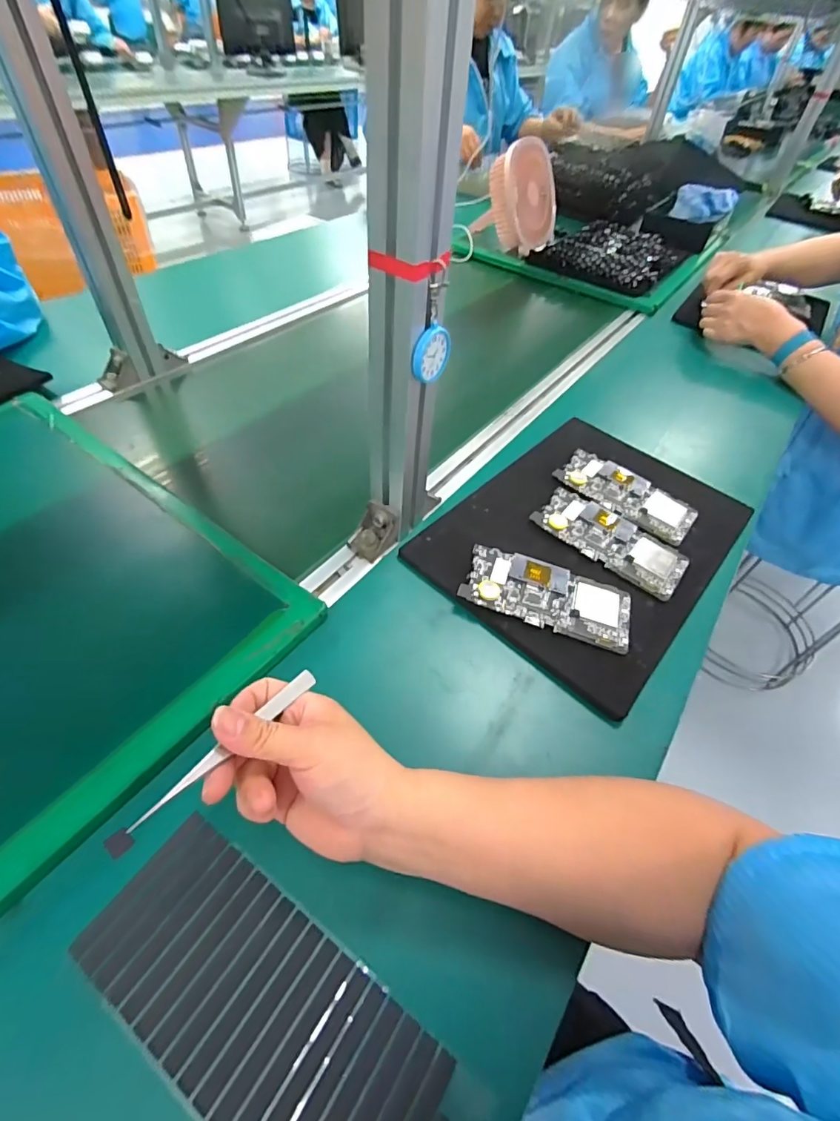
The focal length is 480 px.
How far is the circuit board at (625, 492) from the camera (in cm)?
55.4
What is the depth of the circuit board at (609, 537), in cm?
50.9
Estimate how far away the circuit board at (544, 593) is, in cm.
45.5
